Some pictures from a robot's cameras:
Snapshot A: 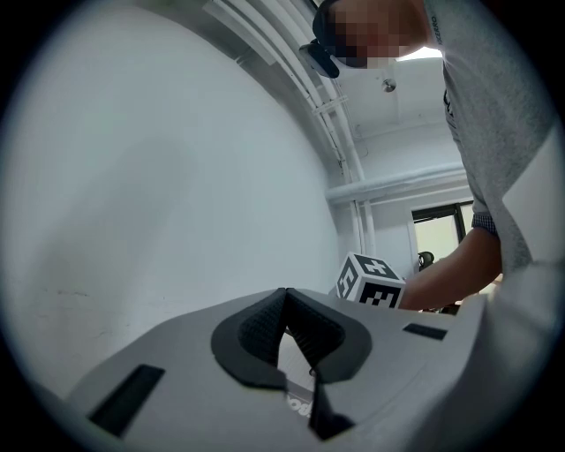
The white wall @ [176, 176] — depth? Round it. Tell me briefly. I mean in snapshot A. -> Looks like 37 cm.
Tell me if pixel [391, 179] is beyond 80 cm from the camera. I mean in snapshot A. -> Yes.
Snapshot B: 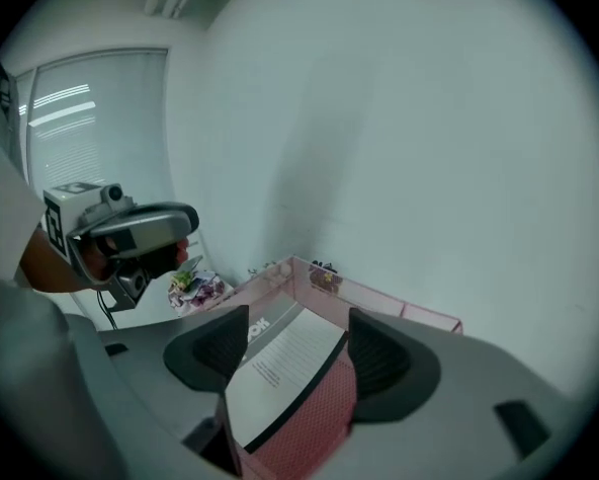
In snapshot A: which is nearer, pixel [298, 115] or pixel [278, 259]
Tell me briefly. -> pixel [278, 259]
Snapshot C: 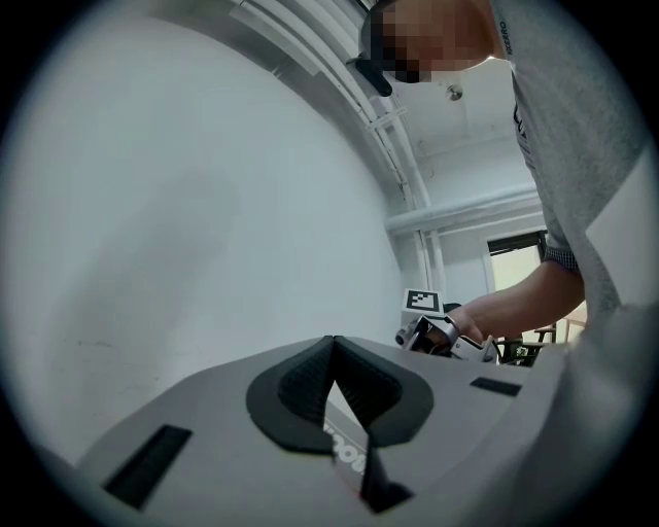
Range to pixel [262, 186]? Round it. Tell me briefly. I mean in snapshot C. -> Maybe 54 cm.
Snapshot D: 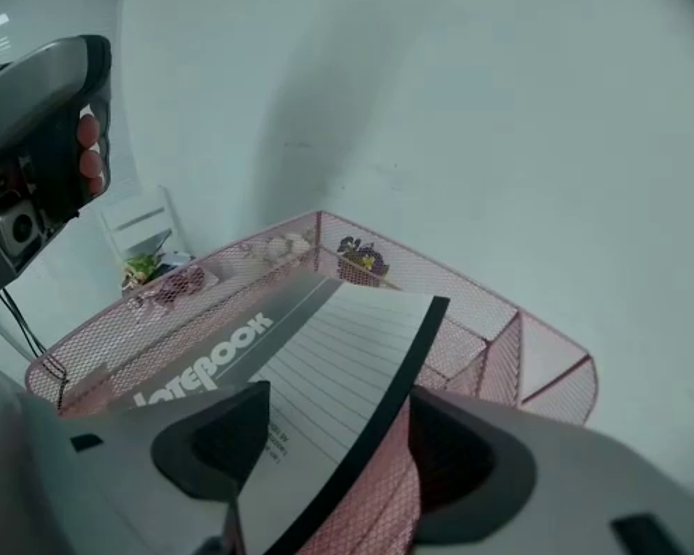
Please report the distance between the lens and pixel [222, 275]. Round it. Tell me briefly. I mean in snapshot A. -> Depth: 47 cm.
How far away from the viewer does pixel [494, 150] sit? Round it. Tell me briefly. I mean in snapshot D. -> That's 28 cm.
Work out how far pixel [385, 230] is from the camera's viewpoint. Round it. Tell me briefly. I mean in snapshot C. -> Its depth is about 168 cm.
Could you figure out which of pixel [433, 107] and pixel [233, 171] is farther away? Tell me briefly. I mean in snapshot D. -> Pixel [233, 171].
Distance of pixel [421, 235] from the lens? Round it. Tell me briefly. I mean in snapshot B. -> The depth is 34 cm.
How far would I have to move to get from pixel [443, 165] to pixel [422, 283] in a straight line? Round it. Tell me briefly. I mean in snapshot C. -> Close to 174 cm.
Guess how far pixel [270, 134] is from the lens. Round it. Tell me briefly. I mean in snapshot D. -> 47 cm from the camera.
